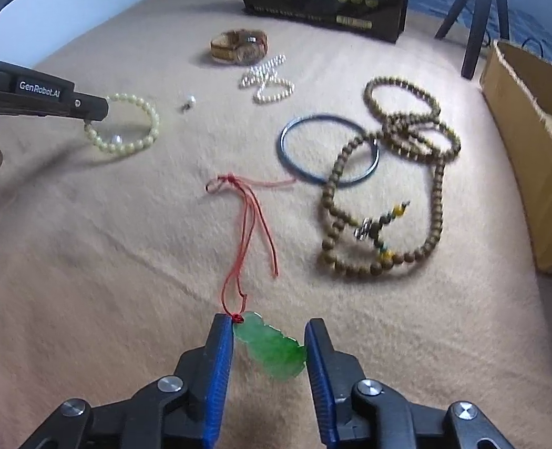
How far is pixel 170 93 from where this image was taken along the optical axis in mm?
272

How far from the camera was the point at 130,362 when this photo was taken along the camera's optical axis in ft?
0.45

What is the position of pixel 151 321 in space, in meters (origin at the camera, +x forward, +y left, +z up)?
(0.150, 0.063, -0.049)

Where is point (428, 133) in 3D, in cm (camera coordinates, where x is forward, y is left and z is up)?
(23.2, -12.2, 7.3)

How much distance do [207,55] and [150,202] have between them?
215 millimetres

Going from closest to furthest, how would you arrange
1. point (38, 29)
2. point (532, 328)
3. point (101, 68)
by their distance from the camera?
1. point (532, 328)
2. point (101, 68)
3. point (38, 29)

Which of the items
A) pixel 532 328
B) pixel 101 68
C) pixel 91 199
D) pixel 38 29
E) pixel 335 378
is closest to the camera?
pixel 335 378

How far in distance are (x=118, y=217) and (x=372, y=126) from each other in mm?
195

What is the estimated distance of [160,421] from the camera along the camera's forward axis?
0.195ft

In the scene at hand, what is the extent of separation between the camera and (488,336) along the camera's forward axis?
0.14 m

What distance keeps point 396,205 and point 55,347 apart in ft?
0.71

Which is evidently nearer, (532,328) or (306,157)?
(532,328)

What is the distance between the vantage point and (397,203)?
19.0 cm

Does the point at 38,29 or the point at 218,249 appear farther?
the point at 38,29

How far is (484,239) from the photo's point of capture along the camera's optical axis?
17.3 centimetres

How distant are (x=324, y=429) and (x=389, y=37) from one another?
1.404 feet

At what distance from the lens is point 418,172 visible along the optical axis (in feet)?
0.67

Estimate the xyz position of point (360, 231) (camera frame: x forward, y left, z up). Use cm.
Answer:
(16.8, -4.5, -0.4)

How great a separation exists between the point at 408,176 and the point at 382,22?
0.869 feet

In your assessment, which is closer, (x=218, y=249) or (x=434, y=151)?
(x=218, y=249)

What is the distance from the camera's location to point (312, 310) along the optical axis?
0.15 metres

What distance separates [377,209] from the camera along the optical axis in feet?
0.61

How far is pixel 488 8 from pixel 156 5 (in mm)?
551
